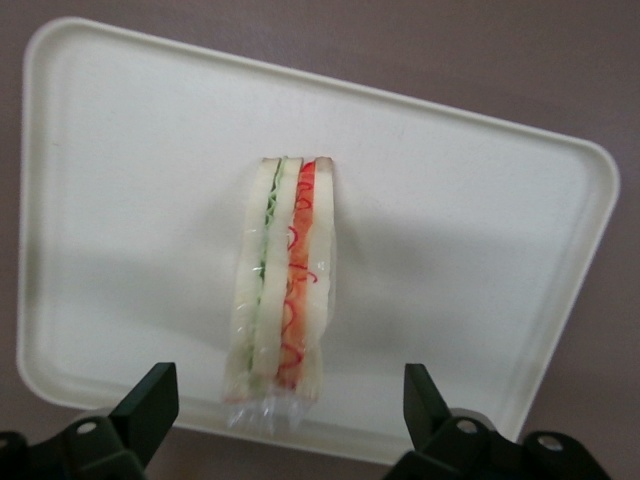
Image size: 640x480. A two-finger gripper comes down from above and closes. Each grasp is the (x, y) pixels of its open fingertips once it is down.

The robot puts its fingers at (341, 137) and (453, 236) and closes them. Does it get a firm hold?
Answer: No

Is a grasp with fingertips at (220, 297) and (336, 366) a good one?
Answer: Yes

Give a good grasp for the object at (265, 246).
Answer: [[221, 269], [345, 278]]

